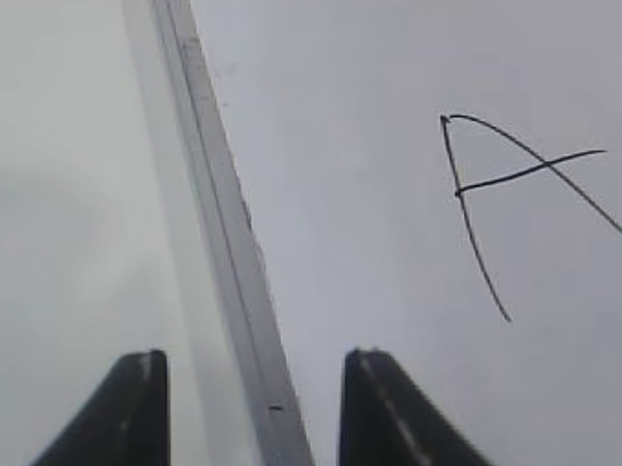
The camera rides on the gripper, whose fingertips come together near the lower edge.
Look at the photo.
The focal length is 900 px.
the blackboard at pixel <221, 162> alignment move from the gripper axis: Left by 1.2 cm; down by 6.8 cm.
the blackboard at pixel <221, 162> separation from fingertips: 30.5 cm.
